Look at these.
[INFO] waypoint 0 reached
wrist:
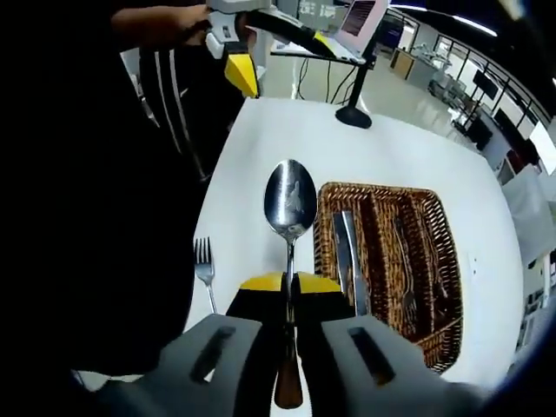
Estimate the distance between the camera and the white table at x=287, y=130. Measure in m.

0.400 m

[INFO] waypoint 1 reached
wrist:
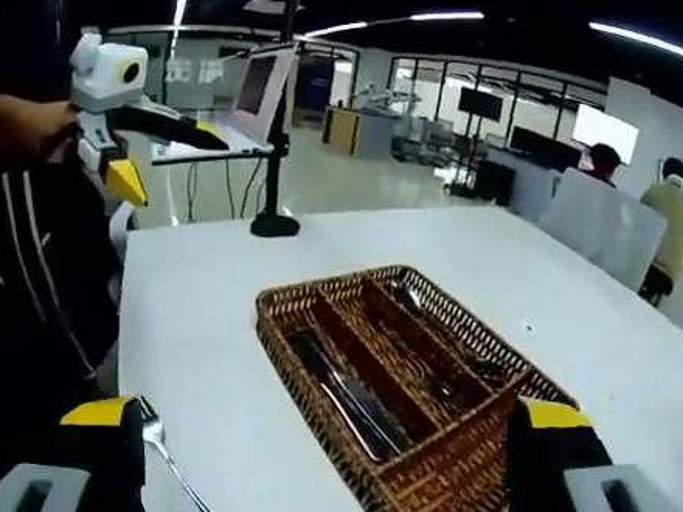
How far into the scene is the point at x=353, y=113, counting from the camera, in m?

5.118 m

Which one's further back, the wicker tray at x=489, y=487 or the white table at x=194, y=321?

the white table

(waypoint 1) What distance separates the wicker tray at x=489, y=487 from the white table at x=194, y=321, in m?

0.397 m

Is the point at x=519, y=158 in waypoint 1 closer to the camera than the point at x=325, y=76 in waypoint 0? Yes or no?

no

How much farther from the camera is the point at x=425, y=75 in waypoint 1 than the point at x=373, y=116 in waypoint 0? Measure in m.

5.149 m

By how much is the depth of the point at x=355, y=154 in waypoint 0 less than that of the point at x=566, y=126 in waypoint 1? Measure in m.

3.988 m

